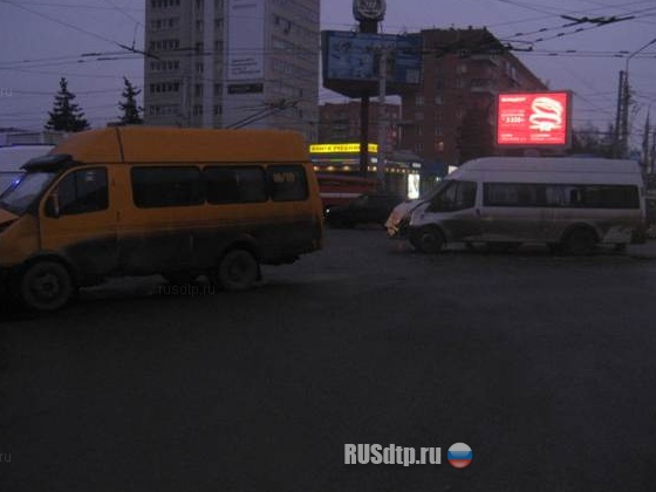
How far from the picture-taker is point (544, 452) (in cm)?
523

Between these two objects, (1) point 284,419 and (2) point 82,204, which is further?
(2) point 82,204

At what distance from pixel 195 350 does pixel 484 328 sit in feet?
12.1

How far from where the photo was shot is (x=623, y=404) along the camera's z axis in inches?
254

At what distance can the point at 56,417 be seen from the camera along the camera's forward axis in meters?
6.04

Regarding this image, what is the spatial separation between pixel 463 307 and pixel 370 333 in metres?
2.68

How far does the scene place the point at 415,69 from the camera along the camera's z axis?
61.5 meters

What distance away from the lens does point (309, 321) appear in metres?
10.5

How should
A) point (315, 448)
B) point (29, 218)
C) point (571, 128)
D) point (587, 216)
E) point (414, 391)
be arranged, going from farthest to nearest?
point (571, 128) > point (587, 216) > point (29, 218) > point (414, 391) > point (315, 448)

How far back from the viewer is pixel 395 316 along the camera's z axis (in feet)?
35.5

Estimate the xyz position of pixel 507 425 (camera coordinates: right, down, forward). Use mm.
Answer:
(1307, 1308, 5809)

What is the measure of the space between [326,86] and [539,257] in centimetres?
4143

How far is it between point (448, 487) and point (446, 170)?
220 ft

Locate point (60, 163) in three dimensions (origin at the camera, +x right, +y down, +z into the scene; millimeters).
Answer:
(-3911, -1207, 11539)

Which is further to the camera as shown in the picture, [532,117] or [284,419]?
[532,117]

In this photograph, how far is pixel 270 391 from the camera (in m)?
6.76

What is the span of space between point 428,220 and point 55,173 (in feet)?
40.8

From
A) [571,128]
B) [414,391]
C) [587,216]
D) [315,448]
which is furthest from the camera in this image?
[571,128]

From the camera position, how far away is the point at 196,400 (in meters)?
6.50

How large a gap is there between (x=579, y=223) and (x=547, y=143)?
28.3 metres

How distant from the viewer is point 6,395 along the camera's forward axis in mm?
6734

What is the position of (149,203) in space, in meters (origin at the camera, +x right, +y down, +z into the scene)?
(-2.77, -0.66, 12.27)

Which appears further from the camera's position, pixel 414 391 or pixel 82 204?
pixel 82 204
